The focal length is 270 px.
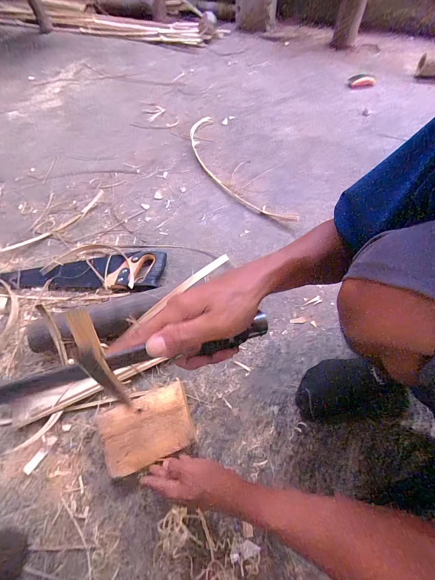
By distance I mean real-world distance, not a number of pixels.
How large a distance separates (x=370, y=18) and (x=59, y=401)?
201.7 cm

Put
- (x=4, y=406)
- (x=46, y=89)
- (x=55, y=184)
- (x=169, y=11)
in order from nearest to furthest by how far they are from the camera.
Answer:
(x=4, y=406), (x=55, y=184), (x=46, y=89), (x=169, y=11)

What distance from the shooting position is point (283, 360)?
1.937 feet

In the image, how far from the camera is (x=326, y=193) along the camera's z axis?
819mm

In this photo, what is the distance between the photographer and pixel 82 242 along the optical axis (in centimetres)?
75.7

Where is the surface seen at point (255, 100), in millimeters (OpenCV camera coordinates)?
(158, -781, 1103)

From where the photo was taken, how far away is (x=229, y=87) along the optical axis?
3.734ft

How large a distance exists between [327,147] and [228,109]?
17.02 inches

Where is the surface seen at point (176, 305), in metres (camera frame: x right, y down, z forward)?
(-0.038, 0.014, 0.247)

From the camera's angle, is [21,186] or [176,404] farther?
[21,186]

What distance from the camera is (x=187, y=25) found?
1391 mm

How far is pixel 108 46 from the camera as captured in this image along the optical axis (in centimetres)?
128.8

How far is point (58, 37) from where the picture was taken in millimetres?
1197

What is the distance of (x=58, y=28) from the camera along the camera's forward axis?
1.365 m

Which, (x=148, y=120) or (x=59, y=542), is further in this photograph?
(x=148, y=120)

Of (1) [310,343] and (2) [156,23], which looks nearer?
(1) [310,343]

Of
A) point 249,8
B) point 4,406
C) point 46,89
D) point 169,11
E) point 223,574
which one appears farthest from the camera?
point 169,11

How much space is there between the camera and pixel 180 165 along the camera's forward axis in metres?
0.905

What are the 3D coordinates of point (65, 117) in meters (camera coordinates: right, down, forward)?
(-0.607, -0.688, 1.066)

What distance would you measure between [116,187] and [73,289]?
381mm

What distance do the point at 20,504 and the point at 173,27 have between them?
6.627ft

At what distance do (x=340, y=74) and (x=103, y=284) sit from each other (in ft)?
4.334

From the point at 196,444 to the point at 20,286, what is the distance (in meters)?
0.584
